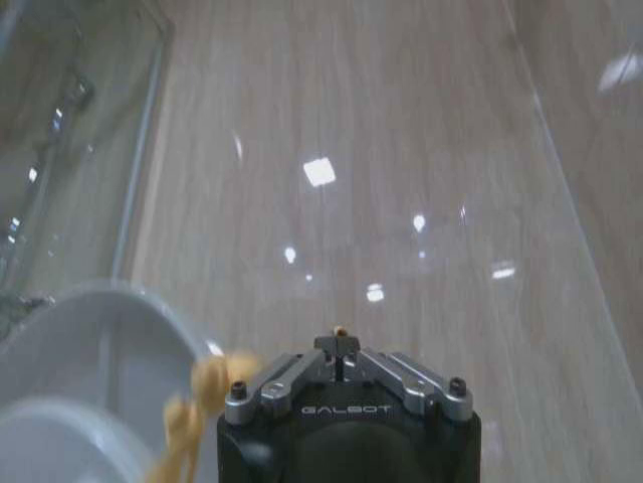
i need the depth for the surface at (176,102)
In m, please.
I'd say 1.122 m.

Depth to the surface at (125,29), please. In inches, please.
I'd estimate 45.1 in.

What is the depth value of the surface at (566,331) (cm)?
Depth: 53.1 cm.

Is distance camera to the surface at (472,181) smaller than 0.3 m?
no

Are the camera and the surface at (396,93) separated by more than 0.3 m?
yes

